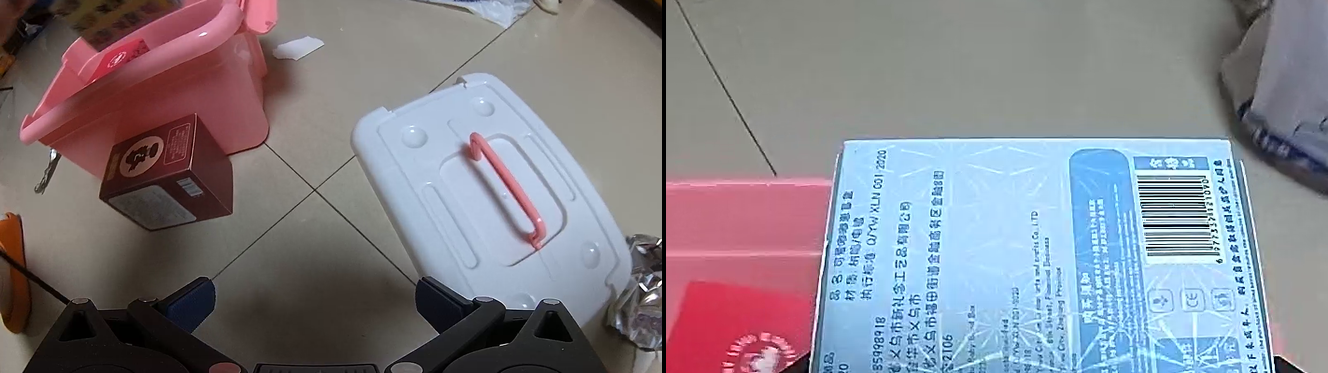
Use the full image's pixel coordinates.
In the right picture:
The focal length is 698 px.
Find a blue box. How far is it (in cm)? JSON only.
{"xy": [1042, 321], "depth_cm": 12.3}
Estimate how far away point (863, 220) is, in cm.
13.1
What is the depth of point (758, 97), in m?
0.529
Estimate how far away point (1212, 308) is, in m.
0.126
